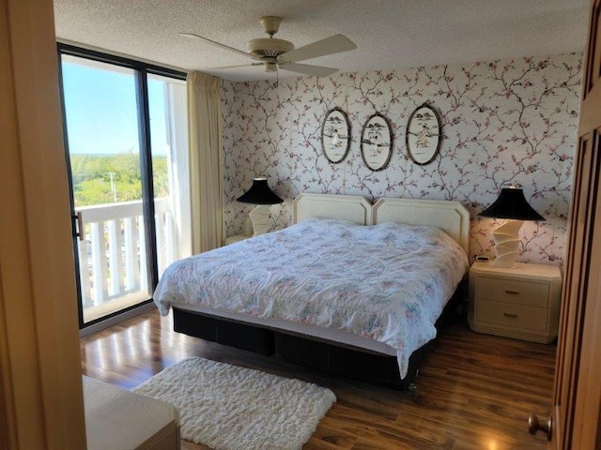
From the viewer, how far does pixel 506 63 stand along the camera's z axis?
3.91m

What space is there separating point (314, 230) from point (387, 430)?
2350mm

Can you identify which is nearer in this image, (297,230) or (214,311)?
(214,311)

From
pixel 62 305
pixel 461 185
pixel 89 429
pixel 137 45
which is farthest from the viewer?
pixel 461 185

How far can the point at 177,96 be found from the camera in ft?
15.5

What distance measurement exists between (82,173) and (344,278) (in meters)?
2.49

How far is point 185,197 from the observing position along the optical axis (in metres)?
4.84

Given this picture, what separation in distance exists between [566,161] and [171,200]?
3894 mm

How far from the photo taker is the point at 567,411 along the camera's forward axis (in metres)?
0.83

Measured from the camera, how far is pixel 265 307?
2.87 metres

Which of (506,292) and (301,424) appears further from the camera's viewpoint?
(506,292)

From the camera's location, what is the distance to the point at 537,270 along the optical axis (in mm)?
3713

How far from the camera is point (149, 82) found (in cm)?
435

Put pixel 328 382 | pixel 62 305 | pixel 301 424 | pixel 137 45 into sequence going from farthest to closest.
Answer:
pixel 137 45
pixel 328 382
pixel 301 424
pixel 62 305

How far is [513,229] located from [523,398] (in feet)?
5.14

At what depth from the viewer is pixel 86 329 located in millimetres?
3762

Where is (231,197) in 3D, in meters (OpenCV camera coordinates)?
(-0.86, -0.34, 5.43)

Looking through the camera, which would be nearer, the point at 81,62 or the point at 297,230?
the point at 81,62

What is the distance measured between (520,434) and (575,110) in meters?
2.76

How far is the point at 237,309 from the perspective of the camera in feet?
9.75

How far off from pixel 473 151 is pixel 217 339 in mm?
2903

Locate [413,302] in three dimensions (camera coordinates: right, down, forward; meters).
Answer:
(0.69, 0.47, 2.66)

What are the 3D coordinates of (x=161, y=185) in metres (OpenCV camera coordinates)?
(-1.48, -0.42, 4.64)
